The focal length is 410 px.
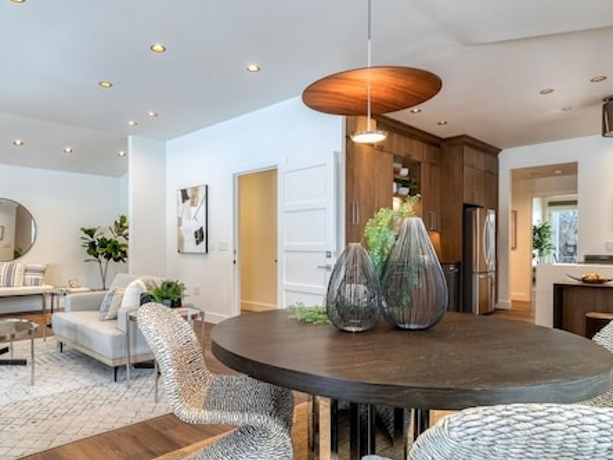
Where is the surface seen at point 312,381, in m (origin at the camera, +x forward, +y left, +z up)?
(1.07, -0.01, -0.40)

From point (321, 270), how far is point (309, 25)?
2.35 meters

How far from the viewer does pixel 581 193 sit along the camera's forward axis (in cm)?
661

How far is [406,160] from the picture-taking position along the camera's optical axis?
19.2 feet

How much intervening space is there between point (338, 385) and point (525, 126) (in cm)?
594

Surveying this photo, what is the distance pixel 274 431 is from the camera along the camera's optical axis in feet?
4.86

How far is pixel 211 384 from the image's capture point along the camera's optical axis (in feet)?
5.79

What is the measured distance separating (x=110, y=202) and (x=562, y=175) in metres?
8.60

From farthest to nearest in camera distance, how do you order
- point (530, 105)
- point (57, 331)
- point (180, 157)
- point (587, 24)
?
point (180, 157) > point (530, 105) > point (57, 331) > point (587, 24)

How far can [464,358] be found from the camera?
126 centimetres

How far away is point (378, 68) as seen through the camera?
2410 mm

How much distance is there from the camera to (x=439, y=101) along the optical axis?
479 centimetres

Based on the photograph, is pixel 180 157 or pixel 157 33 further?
pixel 180 157

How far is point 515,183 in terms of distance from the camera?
341 inches

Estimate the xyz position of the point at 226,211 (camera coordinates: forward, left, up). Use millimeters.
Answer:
(5437, 1084, 242)

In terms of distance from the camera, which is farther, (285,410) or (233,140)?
(233,140)

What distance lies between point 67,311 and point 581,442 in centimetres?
434

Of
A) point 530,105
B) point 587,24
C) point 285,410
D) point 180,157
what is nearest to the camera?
point 285,410

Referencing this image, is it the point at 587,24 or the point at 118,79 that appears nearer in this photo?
the point at 587,24

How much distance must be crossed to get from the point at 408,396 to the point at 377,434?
4.10 feet

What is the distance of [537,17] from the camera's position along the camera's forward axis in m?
2.95

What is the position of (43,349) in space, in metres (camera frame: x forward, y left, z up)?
(3.93, 2.72, -1.24)

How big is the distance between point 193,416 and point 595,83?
483 centimetres
